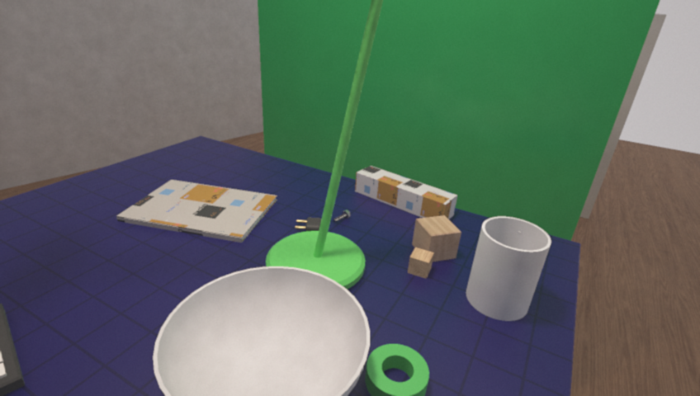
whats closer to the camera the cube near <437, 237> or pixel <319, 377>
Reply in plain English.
In this photo, of the cube near <437, 237> and pixel <319, 377>, the one closer to the camera is pixel <319, 377>.
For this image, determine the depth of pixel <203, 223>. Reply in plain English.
From the lens, pixel <203, 223> is about 62.9 centimetres away.
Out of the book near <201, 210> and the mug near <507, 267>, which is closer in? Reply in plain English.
Of the mug near <507, 267> and the book near <201, 210>, the one nearer the lens is the mug.
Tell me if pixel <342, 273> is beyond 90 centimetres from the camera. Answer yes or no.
no
